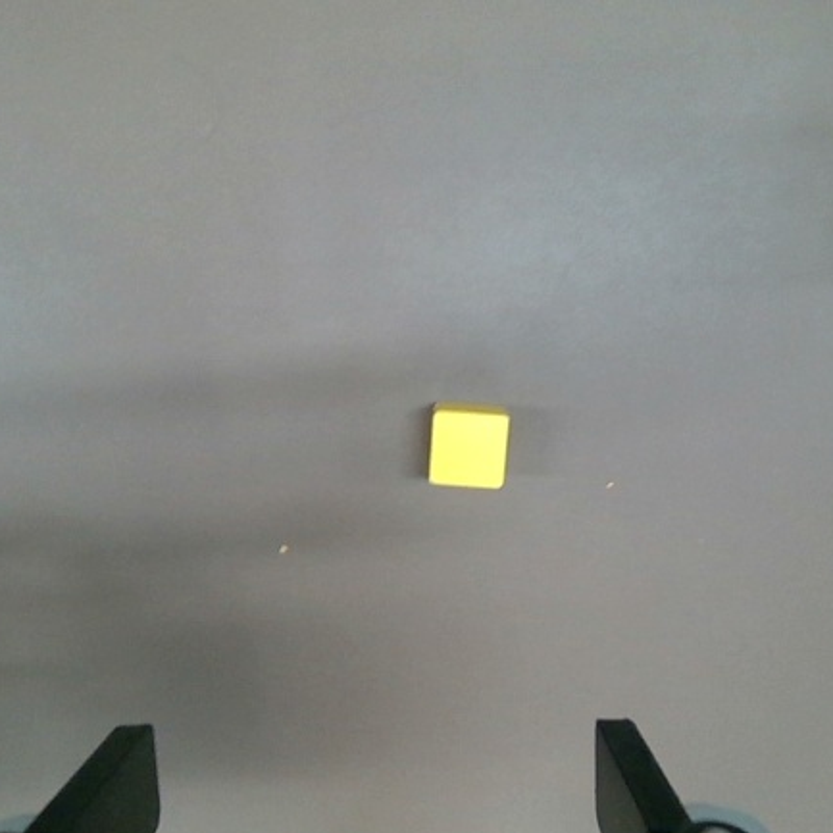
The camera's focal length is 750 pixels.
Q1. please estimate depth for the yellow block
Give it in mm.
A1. 496 mm

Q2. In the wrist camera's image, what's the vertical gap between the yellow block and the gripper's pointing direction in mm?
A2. Up by 34 mm

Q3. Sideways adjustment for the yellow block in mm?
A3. Right by 43 mm

